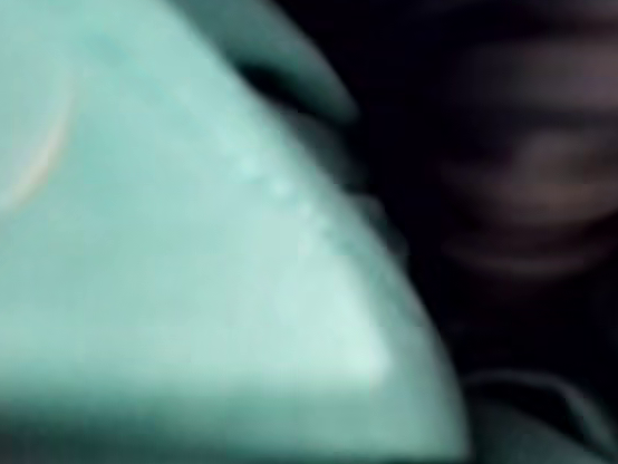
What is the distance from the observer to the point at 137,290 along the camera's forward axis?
5.6cm

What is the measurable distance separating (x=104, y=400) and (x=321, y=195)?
0.158 feet

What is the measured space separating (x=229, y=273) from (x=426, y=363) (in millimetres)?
37

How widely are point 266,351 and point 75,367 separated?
31 mm

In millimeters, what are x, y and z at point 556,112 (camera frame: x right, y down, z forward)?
(36, -17, 53)

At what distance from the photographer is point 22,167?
57 mm

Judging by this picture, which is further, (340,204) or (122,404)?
(340,204)

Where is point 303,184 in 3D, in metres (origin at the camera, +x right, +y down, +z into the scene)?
(-0.001, -0.008, 0.062)

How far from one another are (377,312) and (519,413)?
1.18 inches

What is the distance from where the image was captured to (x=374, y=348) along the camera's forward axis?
0.082 metres

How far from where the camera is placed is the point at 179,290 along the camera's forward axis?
0.185 feet

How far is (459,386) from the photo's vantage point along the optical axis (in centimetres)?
6.1

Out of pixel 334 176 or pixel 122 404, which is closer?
pixel 122 404

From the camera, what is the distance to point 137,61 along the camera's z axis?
58 millimetres

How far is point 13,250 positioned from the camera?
0.182 feet

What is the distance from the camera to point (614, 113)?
52 millimetres

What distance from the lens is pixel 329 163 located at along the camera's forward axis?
2.84 inches

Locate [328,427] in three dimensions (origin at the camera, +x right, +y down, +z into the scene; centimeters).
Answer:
(0.3, 3.0, 5.1)

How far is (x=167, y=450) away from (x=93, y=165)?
0.046m

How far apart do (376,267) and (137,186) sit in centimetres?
4.4
